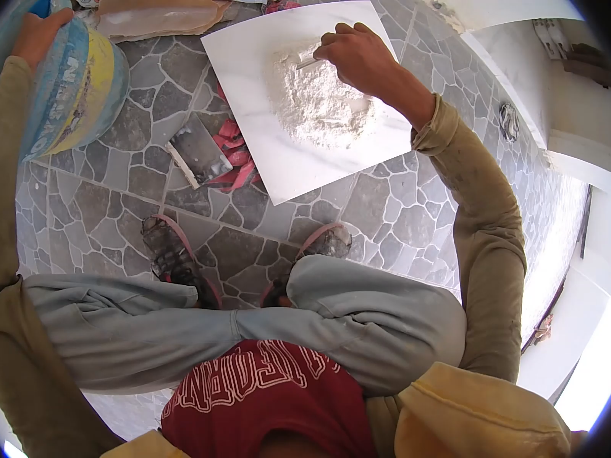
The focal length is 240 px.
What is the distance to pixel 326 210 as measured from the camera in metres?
0.549

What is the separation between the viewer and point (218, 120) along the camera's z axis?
0.424 meters

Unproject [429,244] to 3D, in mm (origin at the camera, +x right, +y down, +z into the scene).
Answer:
(388, 48, 666)

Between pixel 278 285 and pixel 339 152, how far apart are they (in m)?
0.312

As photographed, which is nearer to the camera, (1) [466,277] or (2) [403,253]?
(1) [466,277]

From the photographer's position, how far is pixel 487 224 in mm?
232

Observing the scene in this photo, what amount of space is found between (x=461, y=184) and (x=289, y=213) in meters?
0.366

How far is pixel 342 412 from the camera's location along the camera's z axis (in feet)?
0.508

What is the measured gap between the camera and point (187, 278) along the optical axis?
1.436 feet

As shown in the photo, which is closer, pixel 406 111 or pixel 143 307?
pixel 406 111

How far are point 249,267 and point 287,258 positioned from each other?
0.095m

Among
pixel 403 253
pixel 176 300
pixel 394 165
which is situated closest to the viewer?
pixel 176 300

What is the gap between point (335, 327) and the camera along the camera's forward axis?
0.269m

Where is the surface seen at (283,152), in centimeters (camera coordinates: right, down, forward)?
(-4.3, -15.2, 45.2)

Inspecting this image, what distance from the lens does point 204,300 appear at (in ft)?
1.535

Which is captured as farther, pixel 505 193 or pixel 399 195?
pixel 399 195

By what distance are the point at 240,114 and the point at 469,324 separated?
0.481 m

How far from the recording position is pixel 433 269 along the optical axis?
0.709 metres

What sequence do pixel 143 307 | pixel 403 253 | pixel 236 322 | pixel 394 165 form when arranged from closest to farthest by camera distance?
pixel 143 307, pixel 236 322, pixel 394 165, pixel 403 253

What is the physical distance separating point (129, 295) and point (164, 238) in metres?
0.209

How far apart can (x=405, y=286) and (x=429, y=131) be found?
18.3 cm

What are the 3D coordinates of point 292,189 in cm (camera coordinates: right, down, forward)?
(-2.7, -8.1, 48.4)

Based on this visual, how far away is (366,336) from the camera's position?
0.722 feet
